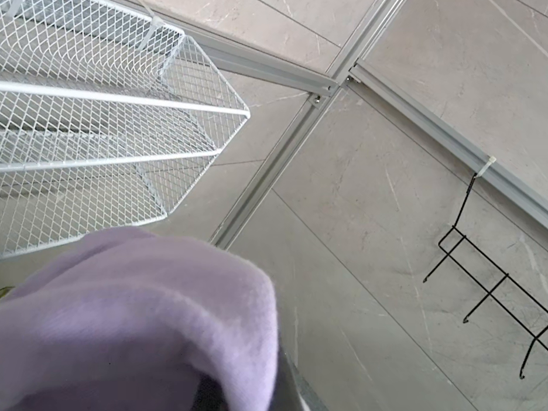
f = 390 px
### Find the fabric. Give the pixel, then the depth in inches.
x=113, y=335, 3.2 in

